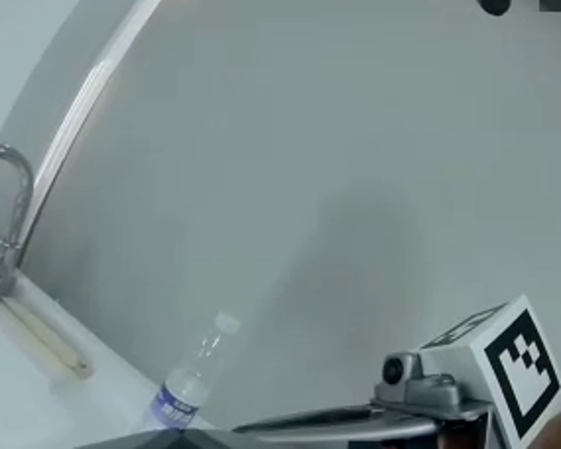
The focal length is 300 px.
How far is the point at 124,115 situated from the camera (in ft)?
2.273

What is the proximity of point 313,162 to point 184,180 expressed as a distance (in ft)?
0.934

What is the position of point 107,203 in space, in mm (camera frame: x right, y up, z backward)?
(-418, 66, -656)

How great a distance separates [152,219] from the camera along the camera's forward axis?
644 millimetres

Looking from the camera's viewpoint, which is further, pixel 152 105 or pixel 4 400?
pixel 152 105

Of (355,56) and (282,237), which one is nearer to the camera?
(282,237)

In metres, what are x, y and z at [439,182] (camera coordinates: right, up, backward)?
(0.334, 0.094, -0.638)

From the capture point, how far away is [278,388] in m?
0.576

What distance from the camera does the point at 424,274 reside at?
1.998 ft

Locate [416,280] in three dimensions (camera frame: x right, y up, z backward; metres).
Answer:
(0.278, -0.104, -0.608)

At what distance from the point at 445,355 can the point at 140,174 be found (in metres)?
0.686

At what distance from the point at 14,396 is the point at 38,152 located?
625 millimetres

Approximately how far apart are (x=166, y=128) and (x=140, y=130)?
0.230 ft

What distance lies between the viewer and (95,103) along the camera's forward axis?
0.706 m

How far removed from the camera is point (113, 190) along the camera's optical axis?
0.661 meters

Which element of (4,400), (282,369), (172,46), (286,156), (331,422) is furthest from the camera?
(172,46)

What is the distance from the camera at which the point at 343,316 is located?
1.966 ft

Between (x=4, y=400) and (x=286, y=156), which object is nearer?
(x=4, y=400)

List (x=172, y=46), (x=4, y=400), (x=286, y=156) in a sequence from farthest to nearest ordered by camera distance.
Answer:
(x=172, y=46) → (x=286, y=156) → (x=4, y=400)

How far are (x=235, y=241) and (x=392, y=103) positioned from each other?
457 mm

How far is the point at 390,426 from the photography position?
0.127 m

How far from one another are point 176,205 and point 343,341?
0.463m

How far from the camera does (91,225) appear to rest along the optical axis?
64.9cm
